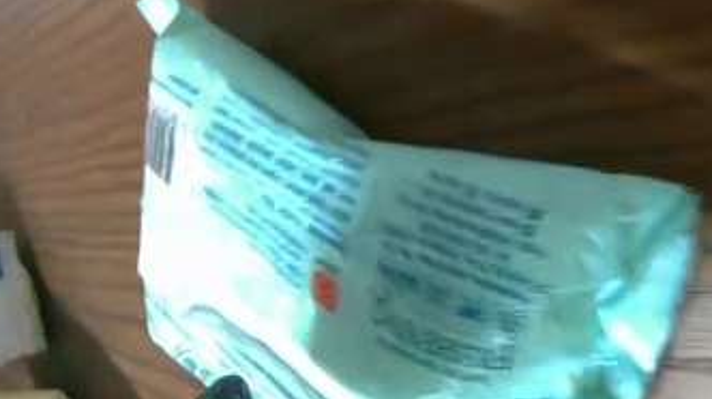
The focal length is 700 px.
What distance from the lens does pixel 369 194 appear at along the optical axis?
11.4cm

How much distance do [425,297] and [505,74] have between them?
3.7 cm

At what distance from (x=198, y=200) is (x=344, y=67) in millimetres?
39

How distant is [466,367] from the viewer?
0.334ft

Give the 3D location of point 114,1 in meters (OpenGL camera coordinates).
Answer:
(-0.064, 0.054, -0.199)

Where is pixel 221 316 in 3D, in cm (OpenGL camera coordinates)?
(-2.5, -2.3, -14.3)

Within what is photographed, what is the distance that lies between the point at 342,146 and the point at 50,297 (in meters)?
0.222

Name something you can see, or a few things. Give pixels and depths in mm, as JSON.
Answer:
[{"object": "packet", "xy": [417, 288], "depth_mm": 107}, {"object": "small barcode", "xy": [164, 142], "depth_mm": 150}]

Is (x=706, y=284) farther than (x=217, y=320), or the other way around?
(x=217, y=320)

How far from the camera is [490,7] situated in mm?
107

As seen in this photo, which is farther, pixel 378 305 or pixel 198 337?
pixel 198 337

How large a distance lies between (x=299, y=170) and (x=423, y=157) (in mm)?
25

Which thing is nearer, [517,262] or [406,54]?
[517,262]

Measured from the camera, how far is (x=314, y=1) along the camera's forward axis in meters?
0.138

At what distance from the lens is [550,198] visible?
0.095 metres

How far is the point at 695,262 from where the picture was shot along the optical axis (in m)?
0.092

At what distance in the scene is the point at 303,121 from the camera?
0.416ft

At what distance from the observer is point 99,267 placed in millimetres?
256
